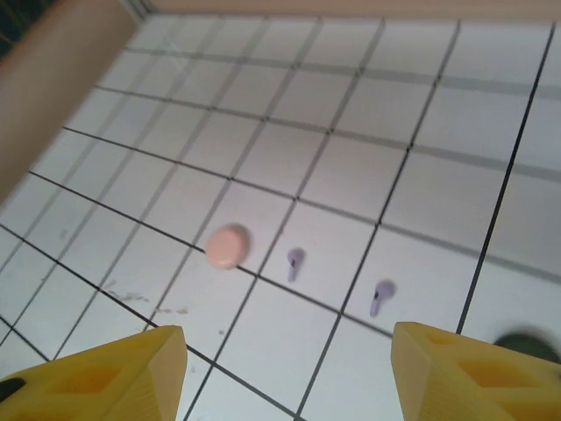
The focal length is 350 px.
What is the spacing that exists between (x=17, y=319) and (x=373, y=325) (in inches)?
18.65

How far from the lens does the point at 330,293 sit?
1.139 feet

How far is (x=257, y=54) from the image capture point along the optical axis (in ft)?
1.804

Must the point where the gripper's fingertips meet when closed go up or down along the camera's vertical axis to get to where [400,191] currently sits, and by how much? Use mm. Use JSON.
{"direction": "up", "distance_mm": 59}

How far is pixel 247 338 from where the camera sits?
0.355m

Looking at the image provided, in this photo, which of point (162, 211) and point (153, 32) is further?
point (153, 32)

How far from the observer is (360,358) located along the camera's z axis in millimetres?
313

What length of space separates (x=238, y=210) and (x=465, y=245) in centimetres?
25.0

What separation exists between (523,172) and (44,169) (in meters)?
0.707

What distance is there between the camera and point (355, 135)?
421mm

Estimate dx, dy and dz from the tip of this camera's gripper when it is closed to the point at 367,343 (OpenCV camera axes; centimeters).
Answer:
(7.8, 8.4, 22.3)

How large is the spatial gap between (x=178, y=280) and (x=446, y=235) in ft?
0.982

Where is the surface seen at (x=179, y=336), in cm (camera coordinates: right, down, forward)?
(-2.6, 3.1, 8.9)

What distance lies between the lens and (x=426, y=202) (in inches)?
14.03

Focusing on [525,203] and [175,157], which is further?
[175,157]

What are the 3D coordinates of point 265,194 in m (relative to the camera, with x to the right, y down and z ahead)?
(-0.018, -0.024, 0.426)

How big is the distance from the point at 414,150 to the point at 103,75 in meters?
0.609

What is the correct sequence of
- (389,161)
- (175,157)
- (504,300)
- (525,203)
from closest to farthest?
(504,300), (525,203), (389,161), (175,157)

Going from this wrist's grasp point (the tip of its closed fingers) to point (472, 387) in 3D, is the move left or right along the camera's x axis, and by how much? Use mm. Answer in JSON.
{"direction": "right", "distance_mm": 31}

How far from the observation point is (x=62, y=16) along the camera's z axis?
646 mm

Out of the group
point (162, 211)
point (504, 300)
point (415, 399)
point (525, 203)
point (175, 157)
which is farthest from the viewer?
point (175, 157)

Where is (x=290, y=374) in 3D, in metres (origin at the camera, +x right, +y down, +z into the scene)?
(0.010, 0.151, 0.326)

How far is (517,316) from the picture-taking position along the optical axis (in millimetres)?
288

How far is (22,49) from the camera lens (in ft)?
1.995

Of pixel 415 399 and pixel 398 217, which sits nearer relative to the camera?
pixel 415 399

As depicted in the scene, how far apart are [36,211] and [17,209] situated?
0.164 ft

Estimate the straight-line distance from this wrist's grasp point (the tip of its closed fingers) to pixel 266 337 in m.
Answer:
0.272
